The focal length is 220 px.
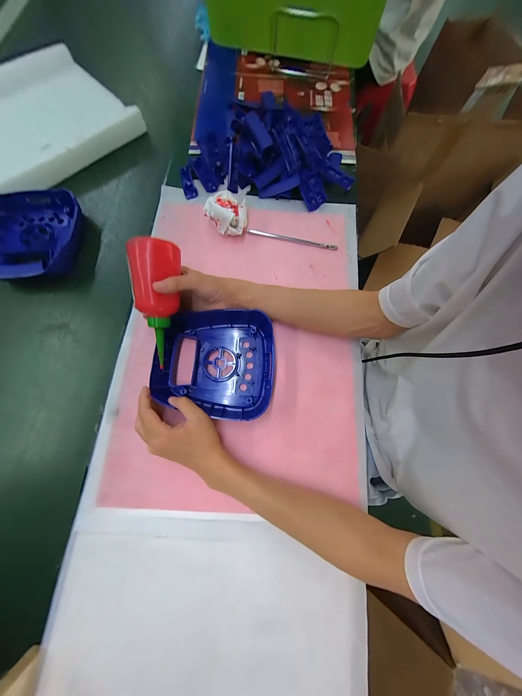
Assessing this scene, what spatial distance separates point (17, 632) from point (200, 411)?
48.4 cm

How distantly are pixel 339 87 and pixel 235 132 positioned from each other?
1.212 ft

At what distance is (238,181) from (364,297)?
1.156 feet

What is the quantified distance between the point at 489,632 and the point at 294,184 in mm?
622

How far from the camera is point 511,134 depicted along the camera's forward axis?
79.9 cm

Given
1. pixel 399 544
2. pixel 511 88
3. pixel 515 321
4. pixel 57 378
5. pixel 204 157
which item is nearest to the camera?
pixel 515 321

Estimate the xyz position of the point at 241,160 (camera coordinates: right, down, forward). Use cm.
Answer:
(-3.7, -36.3, 43.6)

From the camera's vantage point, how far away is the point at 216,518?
12.34 inches

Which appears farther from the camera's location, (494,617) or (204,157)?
(204,157)

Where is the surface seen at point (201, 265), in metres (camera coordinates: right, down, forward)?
(-0.122, -0.168, 0.459)

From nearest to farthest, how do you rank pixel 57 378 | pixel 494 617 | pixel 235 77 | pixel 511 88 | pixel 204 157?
pixel 494 617 < pixel 57 378 < pixel 204 157 < pixel 235 77 < pixel 511 88

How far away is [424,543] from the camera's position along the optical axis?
23.0 cm

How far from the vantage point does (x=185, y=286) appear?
11.87 inches

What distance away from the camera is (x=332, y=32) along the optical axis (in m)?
0.605

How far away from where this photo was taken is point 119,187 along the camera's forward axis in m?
0.466

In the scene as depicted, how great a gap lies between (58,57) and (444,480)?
1.012 metres

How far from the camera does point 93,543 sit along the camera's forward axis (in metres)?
0.300

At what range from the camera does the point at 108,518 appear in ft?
1.017

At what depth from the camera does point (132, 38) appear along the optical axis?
2.560ft

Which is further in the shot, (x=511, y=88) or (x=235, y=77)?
(x=511, y=88)

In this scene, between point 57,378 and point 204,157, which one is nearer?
point 57,378

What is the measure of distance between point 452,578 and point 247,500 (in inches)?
8.04

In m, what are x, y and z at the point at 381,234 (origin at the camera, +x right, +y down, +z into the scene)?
(0.630, -0.592, 1.172)
